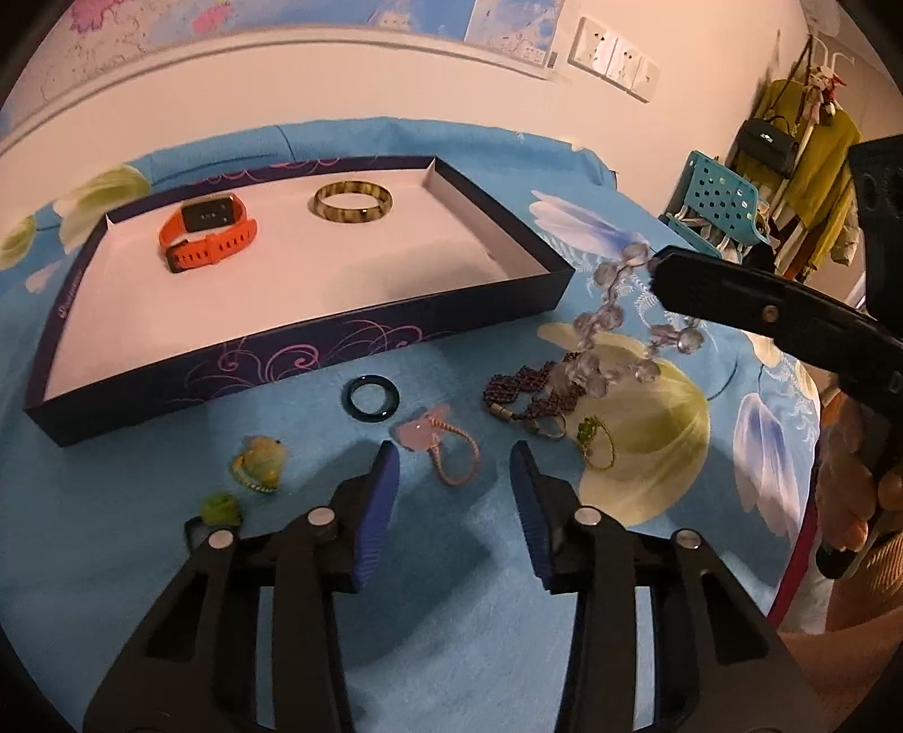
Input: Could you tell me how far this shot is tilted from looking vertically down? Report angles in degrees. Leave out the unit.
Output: 41
